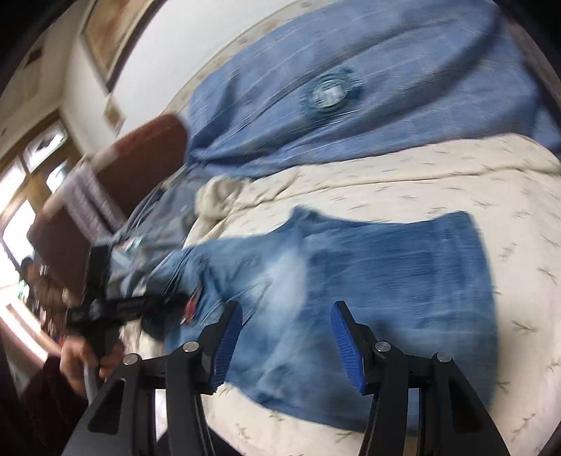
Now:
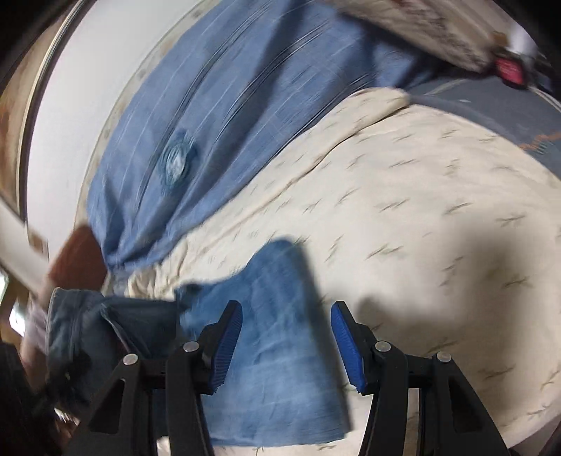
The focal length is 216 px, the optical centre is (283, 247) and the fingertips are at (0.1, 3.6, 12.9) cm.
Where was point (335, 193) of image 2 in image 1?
[509, 206]
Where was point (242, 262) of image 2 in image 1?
[393, 217]
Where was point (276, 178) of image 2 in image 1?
[439, 162]
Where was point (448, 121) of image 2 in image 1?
out of view
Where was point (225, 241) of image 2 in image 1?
[361, 190]
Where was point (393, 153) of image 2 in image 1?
[551, 204]
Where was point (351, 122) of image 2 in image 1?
[521, 158]
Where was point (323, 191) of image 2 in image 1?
[495, 198]
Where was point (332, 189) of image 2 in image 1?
[506, 202]
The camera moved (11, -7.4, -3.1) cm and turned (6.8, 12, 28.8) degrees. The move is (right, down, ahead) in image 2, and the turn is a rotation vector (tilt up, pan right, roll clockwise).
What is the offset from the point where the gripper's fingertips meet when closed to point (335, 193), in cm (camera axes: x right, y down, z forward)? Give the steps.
In image 1: (509, 206)
Lens distortion: too large to triangulate
Estimated depth ~ 21.4 cm
Right of the camera ~ 5.3 cm
Down from the camera ~ -5.6 cm
From the fingertips = (right, down, depth) - fingertips = (5.3, -5.6, 21.4) - (0.1, 3.6, 12.9) = (5.2, -9.2, 8.5) cm
Would the fingertips close on that exact spot? no
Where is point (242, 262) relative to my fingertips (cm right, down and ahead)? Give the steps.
In image 1: (393, 217)
Lens distortion: too large to triangulate
Estimated depth ~ 29.0 cm
Right of the camera = (x - centre x) * depth / focal length = (242 - 283) * 29.0 / 216 = -5.5 cm
Down from the camera = (y - centre y) * depth / focal length = (262 - 247) * 29.0 / 216 = 2.0 cm
From the fingertips = (right, down, depth) - fingertips = (-5.5, 2.0, 29.0) - (0.1, 3.6, 12.9) = (-5.6, -1.6, 16.1) cm
Would the fingertips close on that exact spot? no
